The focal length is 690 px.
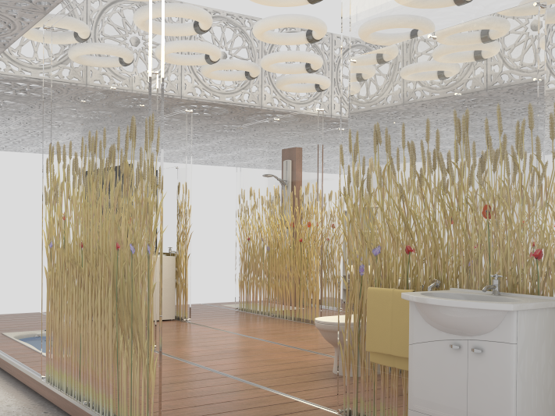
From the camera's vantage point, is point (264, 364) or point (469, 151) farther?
point (264, 364)

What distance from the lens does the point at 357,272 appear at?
160 inches

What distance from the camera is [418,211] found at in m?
3.71

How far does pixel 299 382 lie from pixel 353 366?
1103mm

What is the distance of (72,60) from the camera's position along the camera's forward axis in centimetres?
447

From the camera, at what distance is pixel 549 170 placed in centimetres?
311

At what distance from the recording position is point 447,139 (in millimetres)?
3570

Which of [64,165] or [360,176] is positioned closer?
[360,176]

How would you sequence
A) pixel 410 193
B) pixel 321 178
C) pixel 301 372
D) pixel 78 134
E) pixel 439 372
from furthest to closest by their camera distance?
pixel 321 178 → pixel 301 372 → pixel 78 134 → pixel 410 193 → pixel 439 372

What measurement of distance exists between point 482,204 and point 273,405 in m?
1.90

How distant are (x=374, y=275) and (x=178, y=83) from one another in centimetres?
548

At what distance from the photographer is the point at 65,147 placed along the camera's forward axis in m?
4.56

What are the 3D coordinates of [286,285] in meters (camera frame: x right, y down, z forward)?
(0.12, 0.98, 8.77)

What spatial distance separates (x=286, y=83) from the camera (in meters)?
8.92

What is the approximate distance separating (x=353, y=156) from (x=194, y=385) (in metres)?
2.03

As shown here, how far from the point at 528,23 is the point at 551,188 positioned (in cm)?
75

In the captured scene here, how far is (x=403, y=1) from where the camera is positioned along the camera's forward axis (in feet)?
12.6

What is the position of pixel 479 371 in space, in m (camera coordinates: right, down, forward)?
(0.86, 0.70, 2.98)

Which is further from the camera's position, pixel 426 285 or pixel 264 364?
pixel 264 364

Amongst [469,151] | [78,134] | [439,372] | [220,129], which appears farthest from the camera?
[220,129]

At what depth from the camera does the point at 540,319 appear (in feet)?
9.70

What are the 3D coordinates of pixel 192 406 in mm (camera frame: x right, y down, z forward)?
(-537, 1254, 4301)

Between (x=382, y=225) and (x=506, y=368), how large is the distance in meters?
1.23
